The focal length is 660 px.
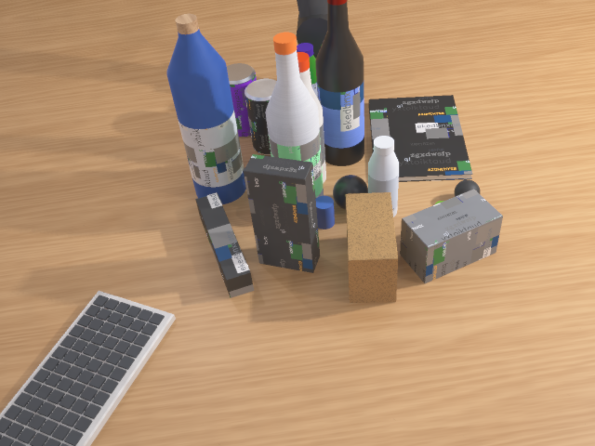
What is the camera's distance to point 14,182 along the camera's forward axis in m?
1.18

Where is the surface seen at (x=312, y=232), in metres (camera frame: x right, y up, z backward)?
(0.021, -0.014, -0.926)

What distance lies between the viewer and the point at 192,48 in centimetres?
91.8

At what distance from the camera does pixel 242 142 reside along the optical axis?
1.21m

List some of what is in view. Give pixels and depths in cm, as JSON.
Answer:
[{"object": "box", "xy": [284, 212], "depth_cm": 89.6}, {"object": "bottle", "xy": [205, 113], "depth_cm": 96.7}, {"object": "book", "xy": [422, 137], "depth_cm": 116.3}]

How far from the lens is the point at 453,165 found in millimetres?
1100

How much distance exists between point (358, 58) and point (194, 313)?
0.46m

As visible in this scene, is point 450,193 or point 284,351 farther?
point 450,193

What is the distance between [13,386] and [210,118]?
1.509 feet

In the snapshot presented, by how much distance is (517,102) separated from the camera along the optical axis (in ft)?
4.05

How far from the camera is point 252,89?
1113 millimetres

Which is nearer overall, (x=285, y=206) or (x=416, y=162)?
(x=285, y=206)

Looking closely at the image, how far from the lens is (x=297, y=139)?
3.077 feet

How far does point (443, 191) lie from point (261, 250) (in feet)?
1.06

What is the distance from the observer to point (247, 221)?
1.06m

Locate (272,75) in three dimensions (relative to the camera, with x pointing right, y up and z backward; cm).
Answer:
(-5.1, 30.7, -136.9)

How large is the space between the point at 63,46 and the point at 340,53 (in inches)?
32.63

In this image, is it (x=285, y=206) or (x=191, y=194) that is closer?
(x=285, y=206)
